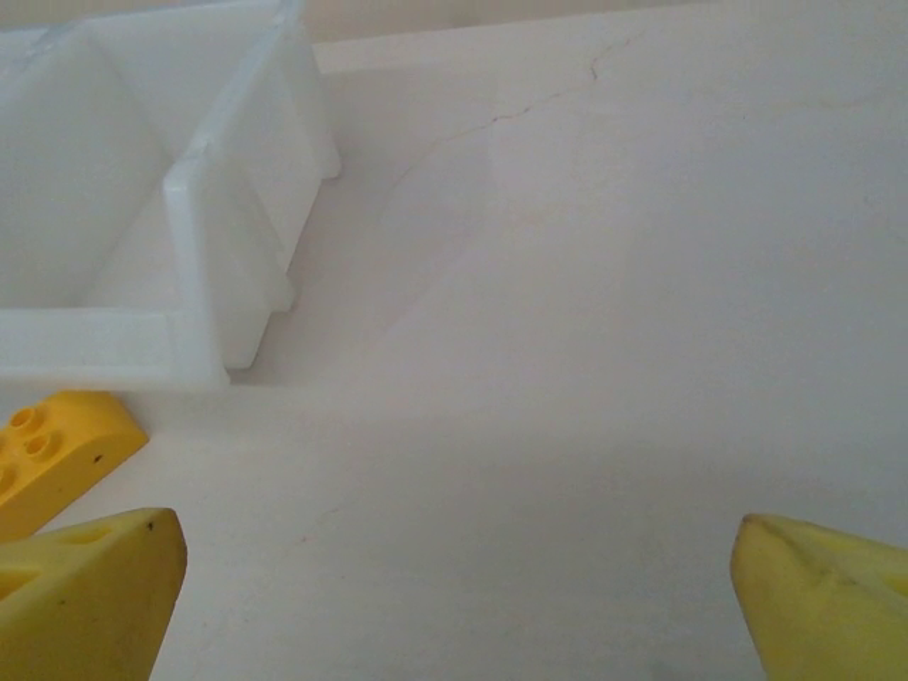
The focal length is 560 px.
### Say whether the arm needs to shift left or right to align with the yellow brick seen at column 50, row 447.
Left

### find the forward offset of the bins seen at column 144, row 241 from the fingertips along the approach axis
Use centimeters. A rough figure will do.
19 cm

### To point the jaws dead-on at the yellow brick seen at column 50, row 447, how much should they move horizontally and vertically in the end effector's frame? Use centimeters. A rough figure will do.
13 cm left and 4 cm down

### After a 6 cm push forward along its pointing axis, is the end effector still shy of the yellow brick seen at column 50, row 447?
Yes

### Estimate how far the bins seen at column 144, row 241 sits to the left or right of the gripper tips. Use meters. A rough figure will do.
0.15 m left

